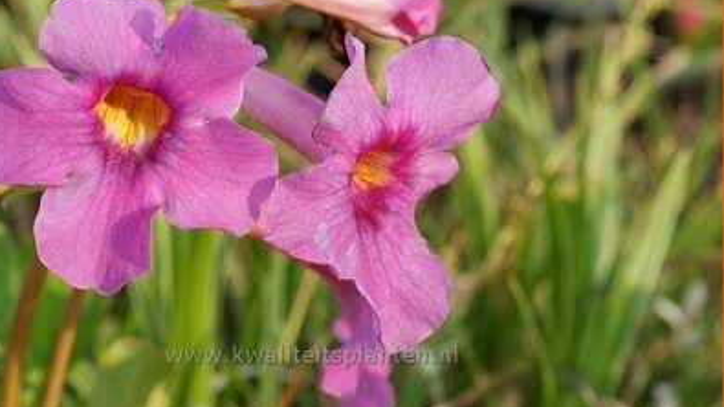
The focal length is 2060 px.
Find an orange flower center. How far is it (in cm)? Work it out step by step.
Location: (132, 116)
Endpoints: (96, 105), (162, 125)
Size in the image = √((162 - 96)² + (125 - 105)²) = 69 px
Actual size ≈ 1.3 cm
Depth = focal length · actual size / size in the image = 2060 · 1.3 / 69 = 38.8 cm
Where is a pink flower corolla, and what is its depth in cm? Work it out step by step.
Location: (383, 182)
Endpoints: (380, 343), (424, 43)
Size in the image = √((424 - 380)² + (343 - 43)²) = 303 px
Actual size ≈ 5.7 cm
Depth = focal length · actual size / size in the image = 2060 · 5.7 / 303 = 38.8 cm
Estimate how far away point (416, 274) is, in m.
0.392
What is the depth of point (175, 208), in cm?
37.8
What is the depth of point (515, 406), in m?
0.611
